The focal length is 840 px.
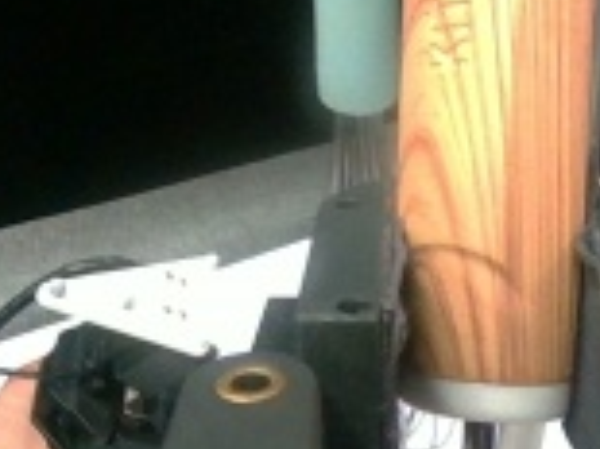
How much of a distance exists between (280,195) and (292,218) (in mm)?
84

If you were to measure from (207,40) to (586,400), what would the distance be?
1.515 meters

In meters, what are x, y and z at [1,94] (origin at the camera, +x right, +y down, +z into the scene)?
(-0.487, -0.216, 1.452)

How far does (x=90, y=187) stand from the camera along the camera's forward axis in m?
1.624

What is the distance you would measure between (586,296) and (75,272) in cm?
29.7

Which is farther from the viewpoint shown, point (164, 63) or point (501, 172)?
point (164, 63)

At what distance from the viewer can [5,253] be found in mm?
1680

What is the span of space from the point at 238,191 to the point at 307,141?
0.598 feet

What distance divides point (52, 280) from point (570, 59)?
0.281m

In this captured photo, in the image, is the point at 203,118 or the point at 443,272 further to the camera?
the point at 203,118

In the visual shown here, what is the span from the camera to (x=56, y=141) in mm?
1541

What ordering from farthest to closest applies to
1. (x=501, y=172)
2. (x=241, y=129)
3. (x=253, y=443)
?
1. (x=241, y=129)
2. (x=501, y=172)
3. (x=253, y=443)

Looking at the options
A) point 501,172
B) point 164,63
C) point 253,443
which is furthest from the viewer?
point 164,63

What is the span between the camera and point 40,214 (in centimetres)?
161.4

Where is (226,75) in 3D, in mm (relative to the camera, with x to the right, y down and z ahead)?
(-133, -281, 1605)

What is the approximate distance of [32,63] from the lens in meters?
1.446

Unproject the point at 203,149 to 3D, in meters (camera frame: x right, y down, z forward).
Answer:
(-0.183, -0.148, 1.674)

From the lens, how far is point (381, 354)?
7.7cm

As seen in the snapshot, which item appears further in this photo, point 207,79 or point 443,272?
point 207,79

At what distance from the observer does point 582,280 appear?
91 mm

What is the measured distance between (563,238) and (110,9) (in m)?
1.440

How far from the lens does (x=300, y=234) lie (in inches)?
62.93

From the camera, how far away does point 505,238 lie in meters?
0.091
